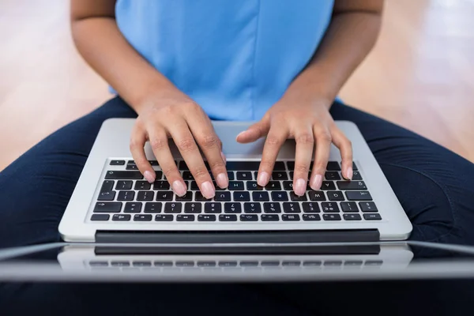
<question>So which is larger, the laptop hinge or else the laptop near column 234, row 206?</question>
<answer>the laptop</answer>
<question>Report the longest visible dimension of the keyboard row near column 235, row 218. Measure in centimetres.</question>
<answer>27.6 cm</answer>
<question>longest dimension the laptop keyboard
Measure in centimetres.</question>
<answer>27.5 cm</answer>
